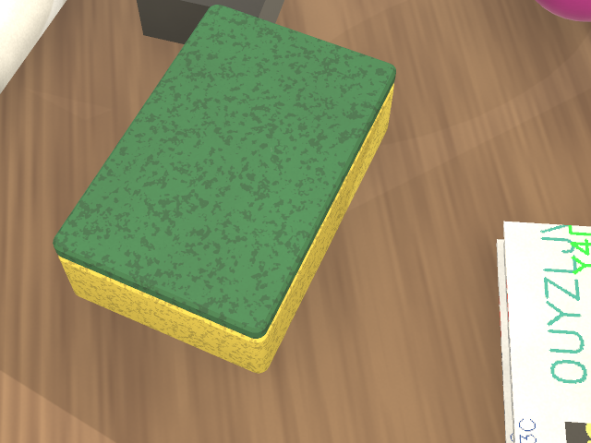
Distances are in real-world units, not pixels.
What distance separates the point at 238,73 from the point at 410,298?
0.09m

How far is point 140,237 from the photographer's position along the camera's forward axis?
264mm

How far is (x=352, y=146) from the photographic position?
0.28 meters

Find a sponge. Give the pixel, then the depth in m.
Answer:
(229, 185), 0.274 m

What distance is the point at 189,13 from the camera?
32.8cm

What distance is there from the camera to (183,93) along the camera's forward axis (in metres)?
0.29

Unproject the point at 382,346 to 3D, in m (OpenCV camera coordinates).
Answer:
(0.027, 0.038, 0.283)

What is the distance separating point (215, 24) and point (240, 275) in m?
0.09

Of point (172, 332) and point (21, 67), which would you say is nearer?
point (172, 332)

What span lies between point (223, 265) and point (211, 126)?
0.158 feet

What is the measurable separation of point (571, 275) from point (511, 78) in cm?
8.8

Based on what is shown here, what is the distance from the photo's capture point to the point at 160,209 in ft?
0.88

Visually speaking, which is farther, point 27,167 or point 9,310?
point 27,167

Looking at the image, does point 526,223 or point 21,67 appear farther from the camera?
point 21,67

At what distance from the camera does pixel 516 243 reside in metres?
0.29

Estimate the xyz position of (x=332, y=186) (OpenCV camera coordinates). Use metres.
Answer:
(0.011, -0.010, 0.274)

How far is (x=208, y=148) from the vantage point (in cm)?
28.0

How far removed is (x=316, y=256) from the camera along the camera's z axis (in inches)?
11.16
